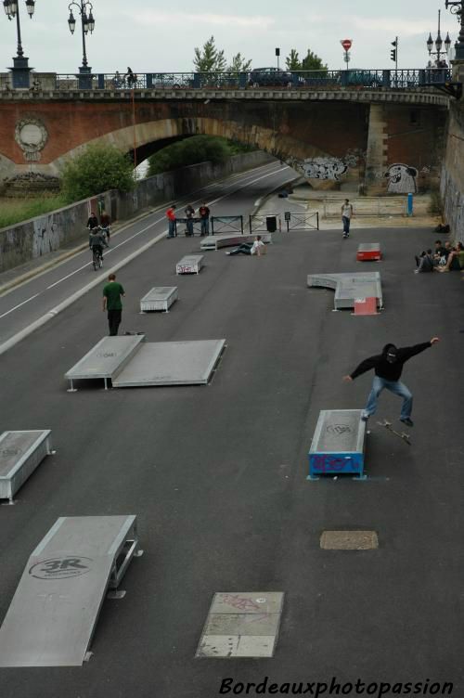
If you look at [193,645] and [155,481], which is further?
[155,481]

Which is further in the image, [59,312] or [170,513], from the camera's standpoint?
[59,312]

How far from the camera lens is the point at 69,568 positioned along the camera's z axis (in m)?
11.8

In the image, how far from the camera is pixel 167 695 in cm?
990

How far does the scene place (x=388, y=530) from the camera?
13.4 metres

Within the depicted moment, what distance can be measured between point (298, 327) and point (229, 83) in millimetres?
41759

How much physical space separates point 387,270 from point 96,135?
119ft

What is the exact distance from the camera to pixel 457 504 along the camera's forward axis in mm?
14086

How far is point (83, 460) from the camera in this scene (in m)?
16.9

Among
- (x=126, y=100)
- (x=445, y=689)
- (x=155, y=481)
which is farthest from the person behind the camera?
(x=126, y=100)

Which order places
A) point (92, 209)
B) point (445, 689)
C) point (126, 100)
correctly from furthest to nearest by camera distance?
point (126, 100) > point (92, 209) > point (445, 689)

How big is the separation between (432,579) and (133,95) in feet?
184

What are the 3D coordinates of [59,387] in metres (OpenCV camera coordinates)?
(-3.84, 0.86, 21.66)

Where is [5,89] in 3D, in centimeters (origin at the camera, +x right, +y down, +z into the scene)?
(-1560, -1783, 6681)

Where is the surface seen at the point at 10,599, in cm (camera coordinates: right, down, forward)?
(-274, 309, 1202)

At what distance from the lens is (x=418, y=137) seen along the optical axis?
59.1 metres

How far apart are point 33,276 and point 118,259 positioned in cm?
436

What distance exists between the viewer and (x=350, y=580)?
12047mm

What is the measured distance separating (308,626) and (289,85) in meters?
54.9

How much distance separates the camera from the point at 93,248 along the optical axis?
1479 inches

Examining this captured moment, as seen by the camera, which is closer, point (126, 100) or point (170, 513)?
point (170, 513)

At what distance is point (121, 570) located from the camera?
1227 cm

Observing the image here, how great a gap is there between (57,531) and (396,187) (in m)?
49.9
